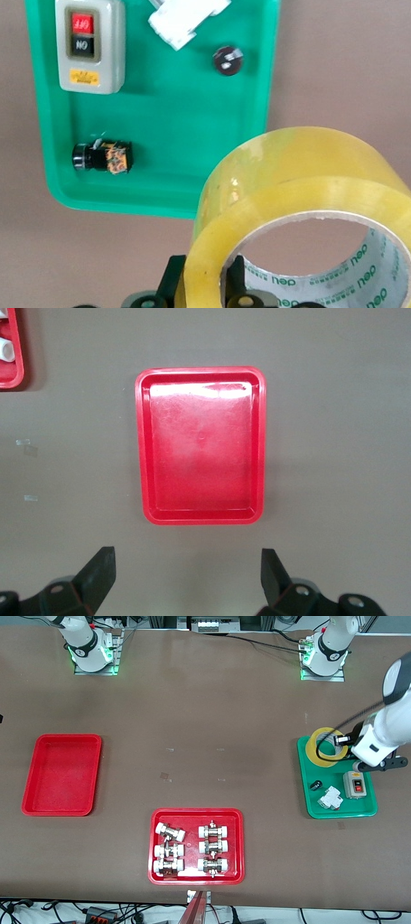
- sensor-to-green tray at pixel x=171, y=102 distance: 16.8 in.
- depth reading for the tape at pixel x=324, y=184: 4.7 in.
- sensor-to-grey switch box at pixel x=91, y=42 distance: 14.0 in.
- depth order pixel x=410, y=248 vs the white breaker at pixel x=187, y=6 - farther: The white breaker at pixel x=187, y=6.
